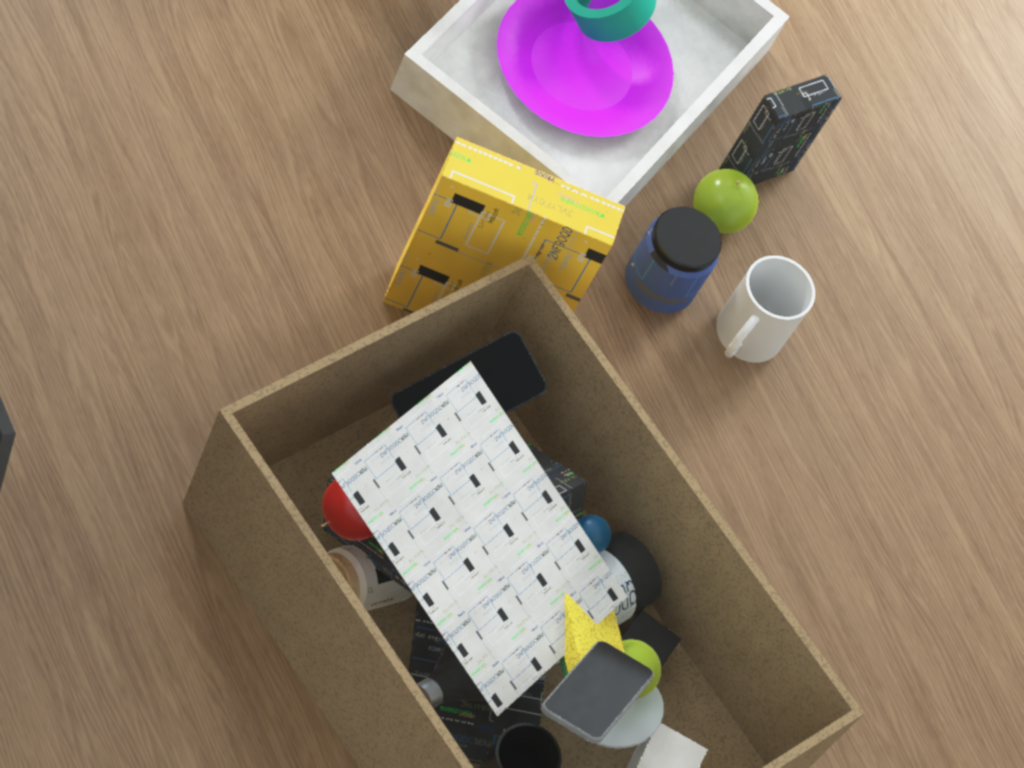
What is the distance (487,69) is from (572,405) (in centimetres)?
52.2

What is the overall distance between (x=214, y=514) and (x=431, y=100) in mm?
620

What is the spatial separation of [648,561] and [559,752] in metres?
0.249

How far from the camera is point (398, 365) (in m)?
3.084

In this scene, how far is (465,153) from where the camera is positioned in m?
3.037

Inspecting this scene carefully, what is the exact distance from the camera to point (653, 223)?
3287mm

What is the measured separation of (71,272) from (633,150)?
27.77 inches

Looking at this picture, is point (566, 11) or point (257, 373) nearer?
point (257, 373)

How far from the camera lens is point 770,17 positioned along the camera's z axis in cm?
350.4

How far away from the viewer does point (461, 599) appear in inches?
113.40

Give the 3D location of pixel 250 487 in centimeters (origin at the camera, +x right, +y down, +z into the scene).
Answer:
(-26.4, 10.4, 290.0)

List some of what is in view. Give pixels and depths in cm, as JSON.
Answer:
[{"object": "box", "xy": [782, 129], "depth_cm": 334.6}, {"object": "phone", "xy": [597, 692], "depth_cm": 287.5}]

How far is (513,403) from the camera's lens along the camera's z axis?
3.057 m

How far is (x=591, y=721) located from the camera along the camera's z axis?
2.837 metres

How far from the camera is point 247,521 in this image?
2944 millimetres

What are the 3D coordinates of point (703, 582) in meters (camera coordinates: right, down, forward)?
(0.203, 0.210, 3.047)

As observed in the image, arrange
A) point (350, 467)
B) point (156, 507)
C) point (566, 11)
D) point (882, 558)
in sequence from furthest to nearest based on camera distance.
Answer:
1. point (566, 11)
2. point (882, 558)
3. point (156, 507)
4. point (350, 467)
